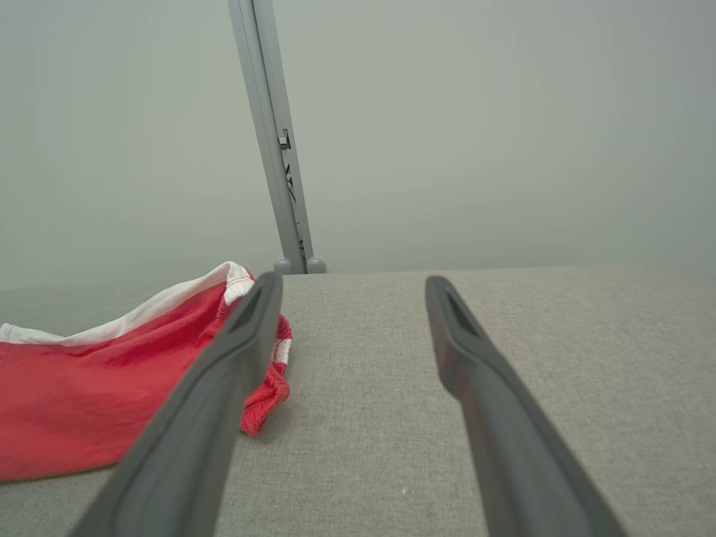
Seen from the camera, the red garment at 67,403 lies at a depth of 0.237 metres.
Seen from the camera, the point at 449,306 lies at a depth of 0.094 metres.
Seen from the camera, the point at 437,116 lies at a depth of 0.584 metres.
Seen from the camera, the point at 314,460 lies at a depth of 0.230 metres.
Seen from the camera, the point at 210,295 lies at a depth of 0.280 metres.
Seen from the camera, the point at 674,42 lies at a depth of 0.499 metres.
